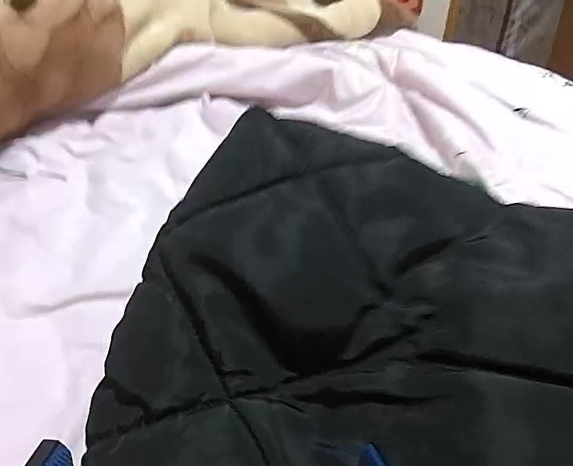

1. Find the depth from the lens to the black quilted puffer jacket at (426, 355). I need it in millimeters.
186
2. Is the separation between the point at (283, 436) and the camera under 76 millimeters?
nope
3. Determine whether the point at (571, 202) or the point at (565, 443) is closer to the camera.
point at (565, 443)
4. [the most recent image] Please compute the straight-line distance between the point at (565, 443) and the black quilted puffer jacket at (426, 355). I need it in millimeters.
85
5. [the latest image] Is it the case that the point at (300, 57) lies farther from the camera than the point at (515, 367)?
yep
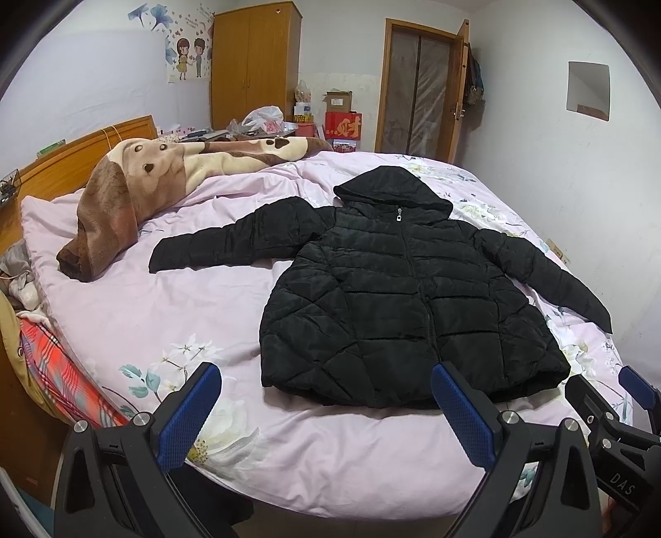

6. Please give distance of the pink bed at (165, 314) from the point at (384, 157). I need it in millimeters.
1253
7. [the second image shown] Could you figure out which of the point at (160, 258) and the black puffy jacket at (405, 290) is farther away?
point at (160, 258)
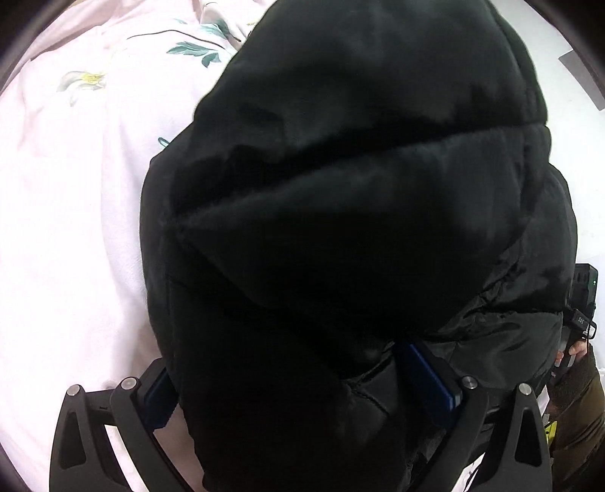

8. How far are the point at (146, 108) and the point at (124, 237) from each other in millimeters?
93
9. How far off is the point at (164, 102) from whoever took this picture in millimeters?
106
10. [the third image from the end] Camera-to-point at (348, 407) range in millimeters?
177
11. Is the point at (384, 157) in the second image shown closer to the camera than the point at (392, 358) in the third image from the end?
nope
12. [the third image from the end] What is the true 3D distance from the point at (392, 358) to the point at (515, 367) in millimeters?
63
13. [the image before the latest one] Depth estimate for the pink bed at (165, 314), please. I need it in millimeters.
389
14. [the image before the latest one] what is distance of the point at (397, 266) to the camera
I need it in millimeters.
477
